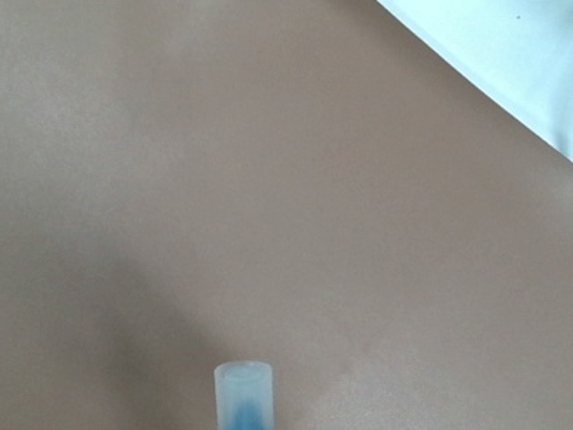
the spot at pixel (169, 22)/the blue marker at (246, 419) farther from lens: the spot at pixel (169, 22)
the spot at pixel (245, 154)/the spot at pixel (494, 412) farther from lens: the spot at pixel (245, 154)
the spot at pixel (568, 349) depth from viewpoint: 38.5 cm
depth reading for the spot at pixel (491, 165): 42.5 cm
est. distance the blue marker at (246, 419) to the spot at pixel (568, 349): 32.5 cm
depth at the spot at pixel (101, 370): 38.1 cm
